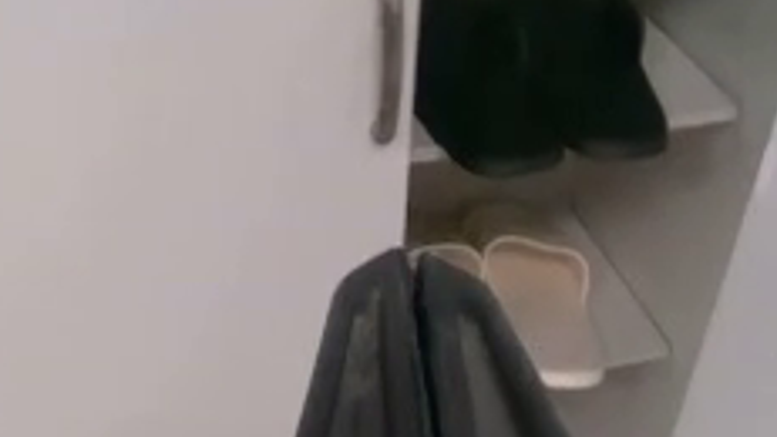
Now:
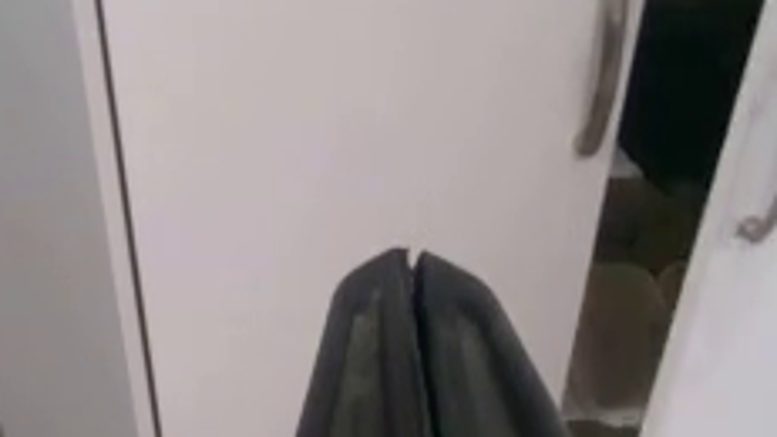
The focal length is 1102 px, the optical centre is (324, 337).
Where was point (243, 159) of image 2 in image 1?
[39, 175]
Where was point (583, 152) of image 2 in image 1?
[379, 140]
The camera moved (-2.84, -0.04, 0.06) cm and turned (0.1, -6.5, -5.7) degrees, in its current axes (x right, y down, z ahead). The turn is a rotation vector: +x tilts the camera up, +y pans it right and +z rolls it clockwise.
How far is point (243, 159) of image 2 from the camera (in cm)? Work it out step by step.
Match in image 1: (39, 175)
Lens distortion: small
With the camera's turn undone = (39, 175) rotated by (-0.1, 6.5, 5.7) degrees = (186, 160)
Shift in x = 186 - 243 = -57 px
Pixels from centre = 186 - 324 = -138 px
Depth = (focal length * move right - pixels from centre * move ahead) / shift = (1102 * (-2.84) - (-138) * 0.06) / (-57) = (-3129.68 - (-8.28)) / (-57) = -3121.4 / (-57) = 54.8 cm
